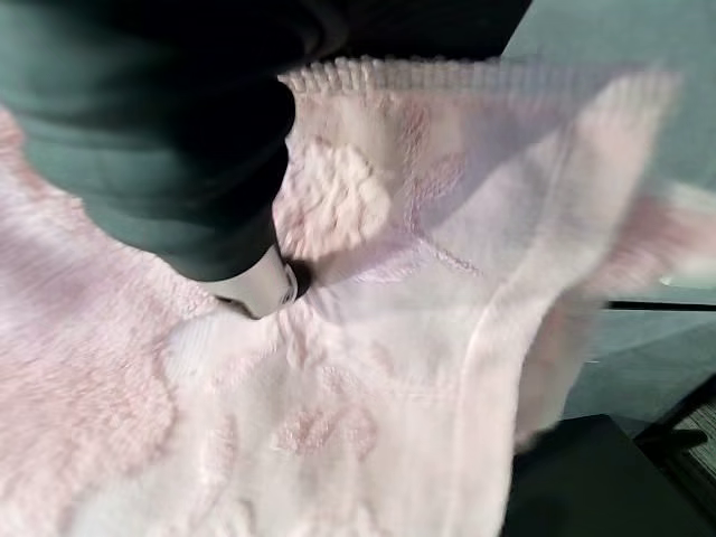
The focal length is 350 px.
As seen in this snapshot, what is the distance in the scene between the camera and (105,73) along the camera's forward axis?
46 mm

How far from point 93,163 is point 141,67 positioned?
0.02 m

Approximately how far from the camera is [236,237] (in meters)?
0.08

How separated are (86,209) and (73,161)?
0.01 meters

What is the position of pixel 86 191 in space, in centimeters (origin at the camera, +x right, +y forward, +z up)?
(-4.4, 6.1, 1.6)

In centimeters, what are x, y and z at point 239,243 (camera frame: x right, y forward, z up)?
(-2.4, 8.3, 1.0)

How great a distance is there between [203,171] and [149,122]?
11 millimetres

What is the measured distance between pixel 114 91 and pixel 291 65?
0.111ft

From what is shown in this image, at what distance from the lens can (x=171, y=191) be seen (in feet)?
0.20

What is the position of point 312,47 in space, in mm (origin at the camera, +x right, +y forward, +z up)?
(-6, 71, 47)

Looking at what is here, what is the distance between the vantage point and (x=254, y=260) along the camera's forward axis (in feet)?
0.34

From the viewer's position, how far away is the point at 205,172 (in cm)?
6.0

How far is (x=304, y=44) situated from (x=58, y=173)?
0.162 feet

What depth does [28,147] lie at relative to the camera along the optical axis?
0.185ft

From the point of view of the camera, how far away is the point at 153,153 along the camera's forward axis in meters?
0.05

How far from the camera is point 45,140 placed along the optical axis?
0.05 m

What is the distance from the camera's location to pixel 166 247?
73 millimetres
